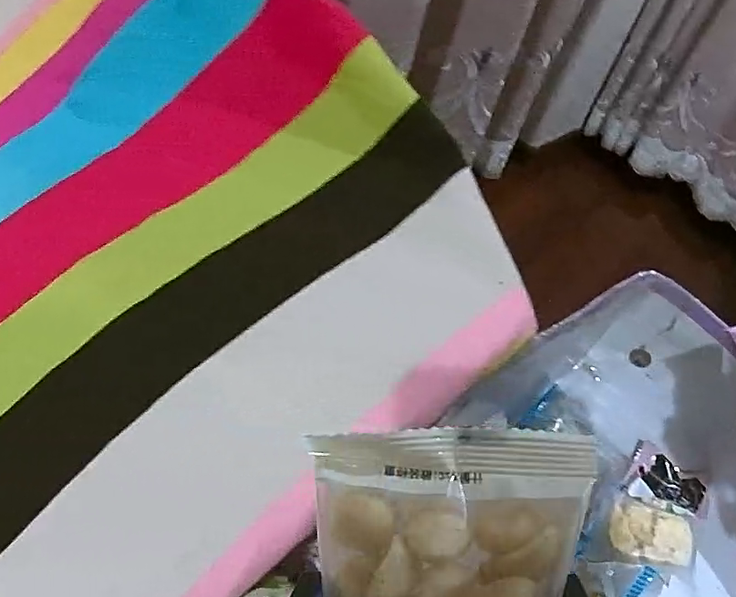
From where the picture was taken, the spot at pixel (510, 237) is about 130.4 cm away.
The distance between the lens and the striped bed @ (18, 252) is 23.1 cm.
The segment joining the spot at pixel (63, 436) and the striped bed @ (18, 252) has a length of 10.6 cm.
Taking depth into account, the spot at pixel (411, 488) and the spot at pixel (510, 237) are 125.8 cm apart.
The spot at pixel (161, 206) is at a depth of 26.0 cm.
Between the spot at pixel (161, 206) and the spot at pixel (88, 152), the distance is 7.1 cm.
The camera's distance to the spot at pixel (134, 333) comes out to 21.2 cm.
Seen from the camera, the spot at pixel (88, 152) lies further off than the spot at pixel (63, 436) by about 10.2 cm.
